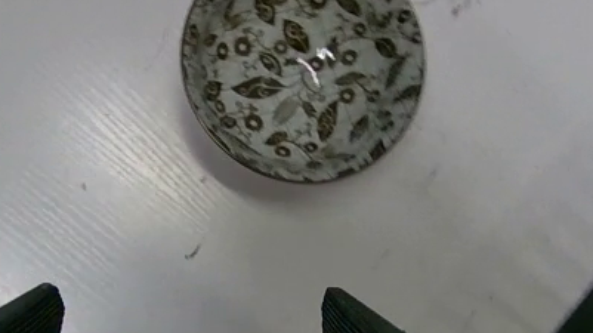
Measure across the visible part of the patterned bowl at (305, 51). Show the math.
Actual size ~ 11.6 cm
Edge pixels: (182, 58), (423, 58)
Size in pixels = 423 - 182 = 241 px
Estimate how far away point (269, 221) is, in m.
0.326
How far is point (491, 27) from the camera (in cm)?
34.1
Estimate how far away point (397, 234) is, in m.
0.334
